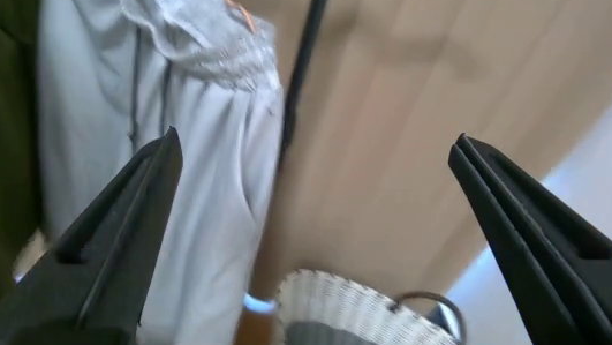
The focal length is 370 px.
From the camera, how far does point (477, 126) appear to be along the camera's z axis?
0.89 metres

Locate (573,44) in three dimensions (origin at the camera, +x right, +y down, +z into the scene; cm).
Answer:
(53.1, -25.5, 75.8)

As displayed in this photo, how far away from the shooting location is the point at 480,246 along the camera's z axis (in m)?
1.21

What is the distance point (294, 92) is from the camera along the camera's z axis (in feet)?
2.50

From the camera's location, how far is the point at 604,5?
2.328 feet

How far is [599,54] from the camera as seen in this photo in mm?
773

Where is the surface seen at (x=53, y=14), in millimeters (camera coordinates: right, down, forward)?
(-358, -224, 506)

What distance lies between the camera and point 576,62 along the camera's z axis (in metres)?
0.78

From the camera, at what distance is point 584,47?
0.76 metres

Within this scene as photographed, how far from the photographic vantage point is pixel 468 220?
1.11m

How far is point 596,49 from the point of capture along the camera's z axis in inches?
30.07
